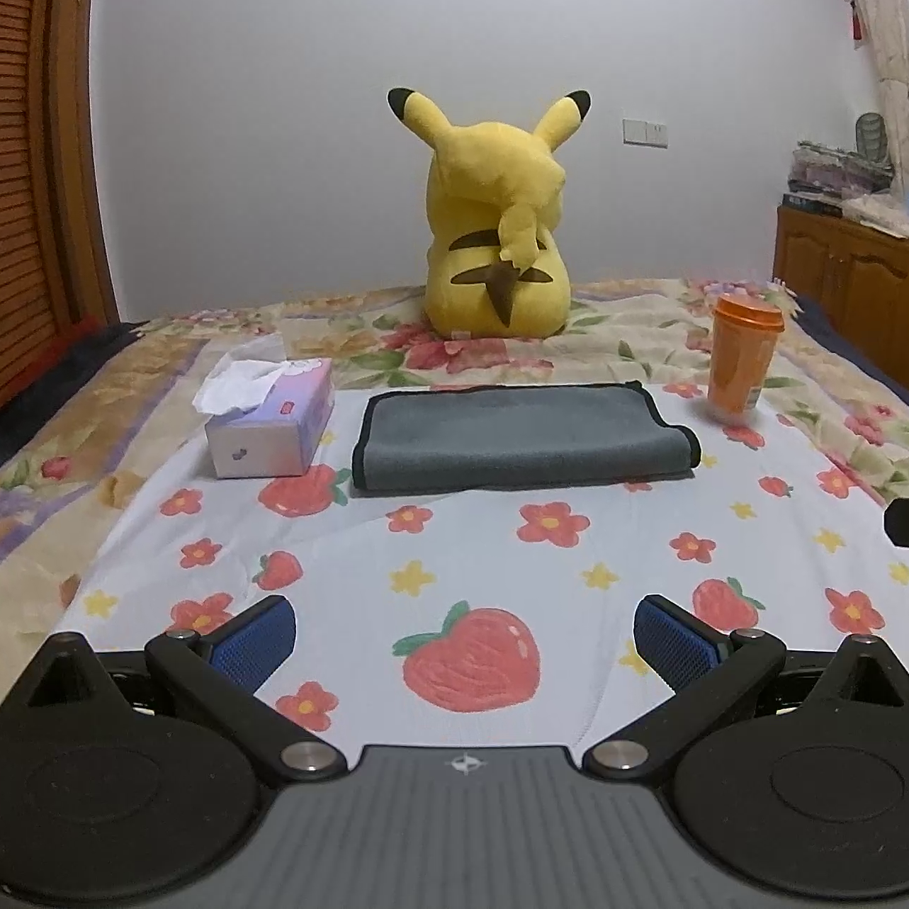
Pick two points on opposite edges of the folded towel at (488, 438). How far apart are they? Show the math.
Physical span ≈ 30.0 cm
Edges: (355, 445), (690, 428)
Span in the image = sqrt((690 - 355)^2 + (445 - 428)^2) = 335 px
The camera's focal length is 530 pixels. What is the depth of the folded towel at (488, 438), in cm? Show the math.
Depth = focal length * physical span / span in the image = 530 * 30.0 / 335 = 47.5 cm
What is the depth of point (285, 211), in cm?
153.9
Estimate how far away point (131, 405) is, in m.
0.593
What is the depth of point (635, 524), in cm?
39.0
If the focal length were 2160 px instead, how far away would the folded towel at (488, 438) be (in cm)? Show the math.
Depth = focal length * physical span / span in the image = 2160 * 30.0 / 335 = 193.4 cm
